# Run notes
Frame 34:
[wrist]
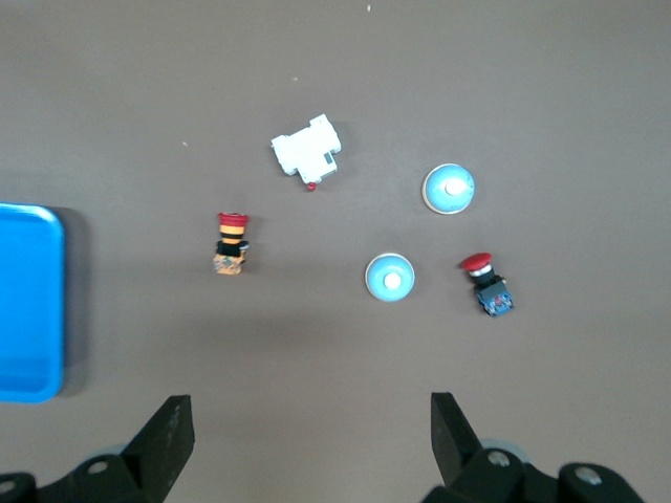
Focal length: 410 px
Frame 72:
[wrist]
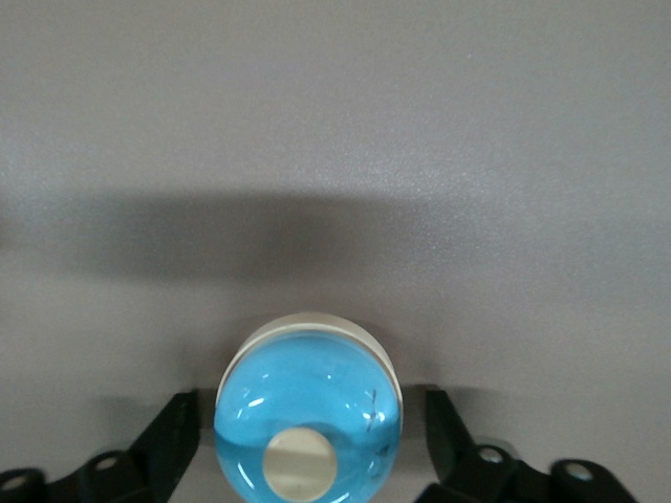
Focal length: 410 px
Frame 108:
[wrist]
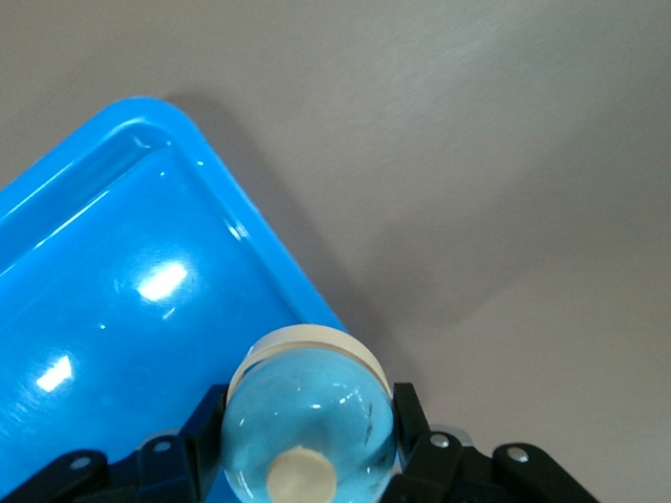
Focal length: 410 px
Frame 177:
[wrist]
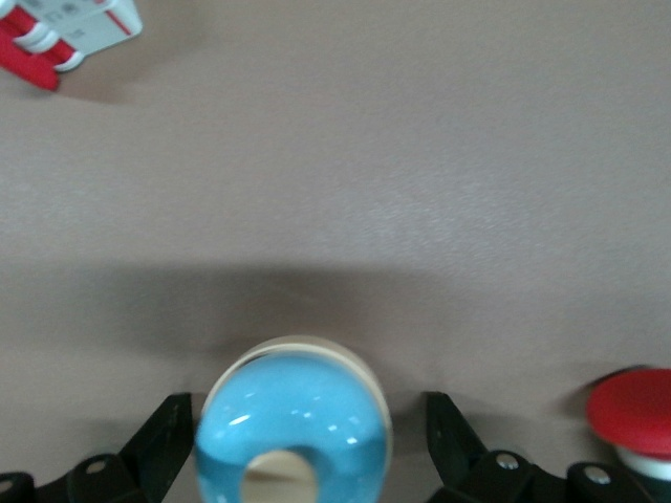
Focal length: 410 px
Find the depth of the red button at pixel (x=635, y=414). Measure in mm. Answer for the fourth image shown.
118 millimetres.
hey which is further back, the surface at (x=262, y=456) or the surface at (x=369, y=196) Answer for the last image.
The surface at (x=369, y=196).
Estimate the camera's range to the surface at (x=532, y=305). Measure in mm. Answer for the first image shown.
539 millimetres.
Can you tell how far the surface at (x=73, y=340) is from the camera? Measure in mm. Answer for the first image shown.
559 millimetres.
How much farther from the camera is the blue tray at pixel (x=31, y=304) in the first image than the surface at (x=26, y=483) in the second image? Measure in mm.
456 millimetres.
